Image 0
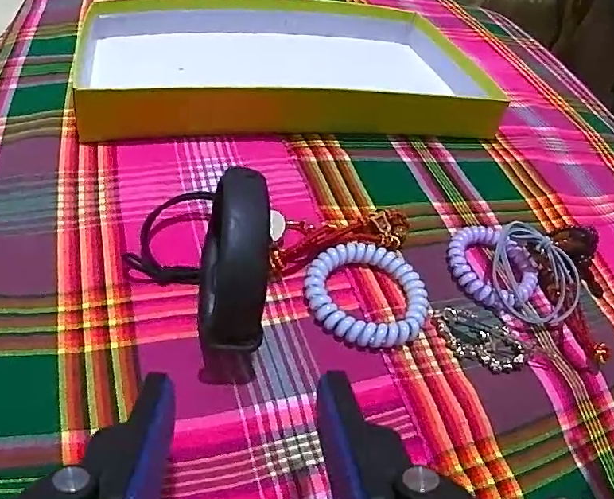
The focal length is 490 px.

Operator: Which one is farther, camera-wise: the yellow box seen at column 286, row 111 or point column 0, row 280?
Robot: It would be the yellow box seen at column 286, row 111.
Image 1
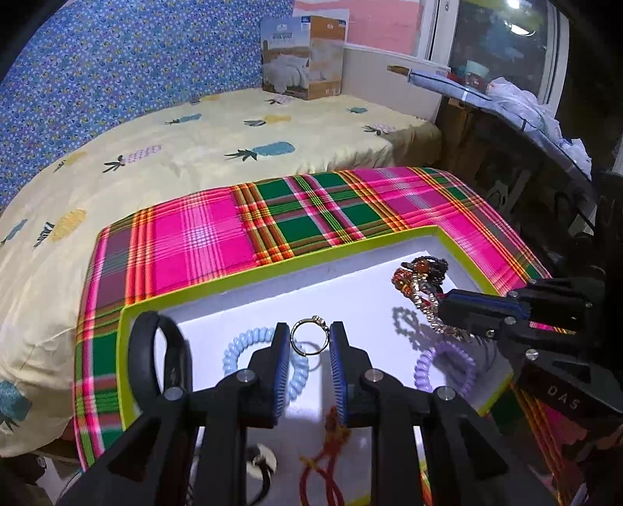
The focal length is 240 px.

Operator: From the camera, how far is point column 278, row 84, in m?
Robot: Estimated at 1.086m.
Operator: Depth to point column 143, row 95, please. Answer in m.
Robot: That's 0.707m.
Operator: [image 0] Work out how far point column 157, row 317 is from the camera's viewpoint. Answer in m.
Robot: Somewhere near 0.185m.
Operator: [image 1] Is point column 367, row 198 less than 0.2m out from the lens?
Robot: nope
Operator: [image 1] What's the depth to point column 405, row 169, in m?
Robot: The depth is 0.354m.
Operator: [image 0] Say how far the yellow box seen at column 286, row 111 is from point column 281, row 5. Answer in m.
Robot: Close to 0.157m.
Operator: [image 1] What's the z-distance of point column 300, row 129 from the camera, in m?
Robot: I'd estimate 0.660m.
